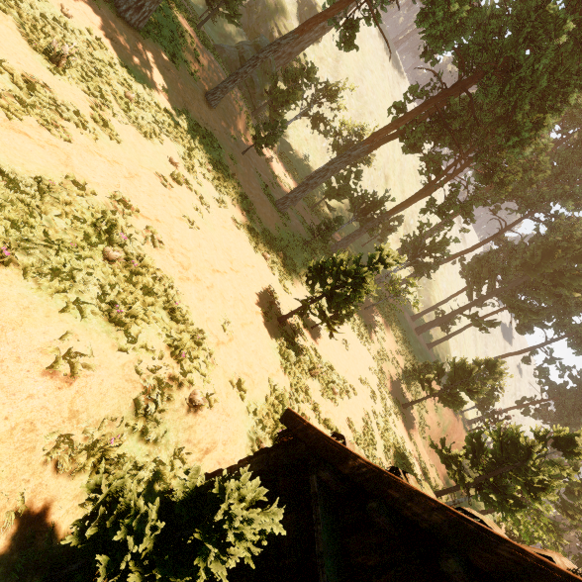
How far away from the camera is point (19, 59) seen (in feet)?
28.4

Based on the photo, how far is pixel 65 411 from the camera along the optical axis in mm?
4975

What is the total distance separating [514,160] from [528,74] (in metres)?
8.50

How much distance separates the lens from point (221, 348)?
30.4 ft

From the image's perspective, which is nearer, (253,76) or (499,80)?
(499,80)

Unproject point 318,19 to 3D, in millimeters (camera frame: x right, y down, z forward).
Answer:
(1533, -15030, 17943)

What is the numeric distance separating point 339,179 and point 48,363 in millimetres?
30955

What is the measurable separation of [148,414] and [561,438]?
18655mm

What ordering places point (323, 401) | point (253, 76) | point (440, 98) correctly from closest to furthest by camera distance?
point (323, 401)
point (440, 98)
point (253, 76)

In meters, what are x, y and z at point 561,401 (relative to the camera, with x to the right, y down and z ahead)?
(39.36, 16.09, 44.81)

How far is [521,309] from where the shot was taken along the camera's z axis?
118 feet

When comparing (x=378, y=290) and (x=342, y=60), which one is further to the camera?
(x=342, y=60)

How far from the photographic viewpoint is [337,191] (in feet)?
103

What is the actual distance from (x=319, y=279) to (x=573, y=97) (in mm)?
18976

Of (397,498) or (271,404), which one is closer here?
(397,498)

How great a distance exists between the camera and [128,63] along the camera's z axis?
45.2ft

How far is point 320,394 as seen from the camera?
1457 cm

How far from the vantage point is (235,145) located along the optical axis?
21.6 metres

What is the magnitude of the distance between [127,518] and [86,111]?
1127 cm

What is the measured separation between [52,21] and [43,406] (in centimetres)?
1300

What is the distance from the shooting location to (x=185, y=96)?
1738cm

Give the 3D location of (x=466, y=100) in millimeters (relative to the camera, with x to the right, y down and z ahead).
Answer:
(13558, -14629, 24525)

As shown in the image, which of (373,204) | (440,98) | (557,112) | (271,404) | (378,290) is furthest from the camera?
(378,290)
